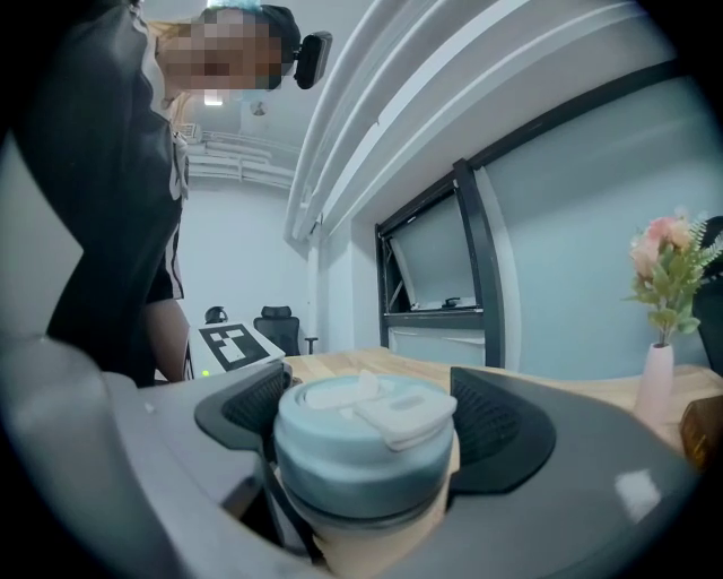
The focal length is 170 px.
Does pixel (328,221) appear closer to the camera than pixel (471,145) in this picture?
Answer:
No.
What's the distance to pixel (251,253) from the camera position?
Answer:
1964 millimeters.
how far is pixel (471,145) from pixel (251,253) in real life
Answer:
2455 millimeters.
